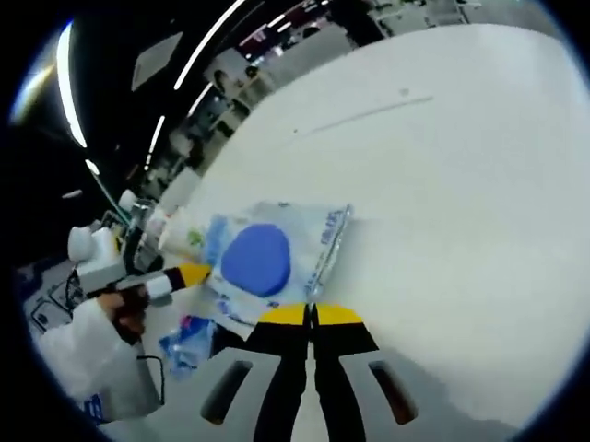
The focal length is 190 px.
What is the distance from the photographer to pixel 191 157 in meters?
3.80

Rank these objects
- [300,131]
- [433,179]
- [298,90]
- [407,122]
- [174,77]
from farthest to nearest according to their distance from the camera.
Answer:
1. [174,77]
2. [298,90]
3. [300,131]
4. [407,122]
5. [433,179]

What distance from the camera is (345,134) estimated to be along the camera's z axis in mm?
231

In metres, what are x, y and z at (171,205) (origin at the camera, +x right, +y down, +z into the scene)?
(-1.327, -0.102, 1.605)

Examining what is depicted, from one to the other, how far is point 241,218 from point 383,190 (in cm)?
17.5

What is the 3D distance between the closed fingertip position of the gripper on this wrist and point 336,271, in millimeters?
23

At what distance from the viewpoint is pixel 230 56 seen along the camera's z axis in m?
2.64

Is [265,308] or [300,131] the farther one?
[300,131]

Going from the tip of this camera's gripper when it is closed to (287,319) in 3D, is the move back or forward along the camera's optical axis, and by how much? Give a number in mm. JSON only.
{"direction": "back", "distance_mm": 43}

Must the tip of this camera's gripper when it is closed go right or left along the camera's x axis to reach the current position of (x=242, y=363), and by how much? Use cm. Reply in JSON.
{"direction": "left", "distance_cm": 3.3}

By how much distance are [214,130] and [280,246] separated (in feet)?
14.48

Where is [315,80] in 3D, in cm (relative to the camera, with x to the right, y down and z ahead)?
(3.4, -43.0, 51.0)

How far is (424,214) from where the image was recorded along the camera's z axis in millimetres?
118

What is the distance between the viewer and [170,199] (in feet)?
5.31

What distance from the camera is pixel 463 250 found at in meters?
0.09

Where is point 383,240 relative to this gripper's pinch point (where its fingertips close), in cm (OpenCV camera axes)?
(4.4, -3.8, 0.1)

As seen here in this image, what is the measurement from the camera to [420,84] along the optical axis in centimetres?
19.5

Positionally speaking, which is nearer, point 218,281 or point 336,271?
point 336,271

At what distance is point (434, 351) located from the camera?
0.07 metres

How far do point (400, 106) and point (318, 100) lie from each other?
0.22 meters

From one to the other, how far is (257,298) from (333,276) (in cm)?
7.4

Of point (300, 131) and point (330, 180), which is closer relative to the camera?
point (330, 180)

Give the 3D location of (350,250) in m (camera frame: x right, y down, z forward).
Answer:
(0.034, 0.025, 0.142)

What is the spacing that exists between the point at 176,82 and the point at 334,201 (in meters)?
4.71

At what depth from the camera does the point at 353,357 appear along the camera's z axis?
0.180 ft

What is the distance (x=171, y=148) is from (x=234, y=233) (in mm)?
4688

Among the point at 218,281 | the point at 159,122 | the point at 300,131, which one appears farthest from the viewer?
the point at 159,122
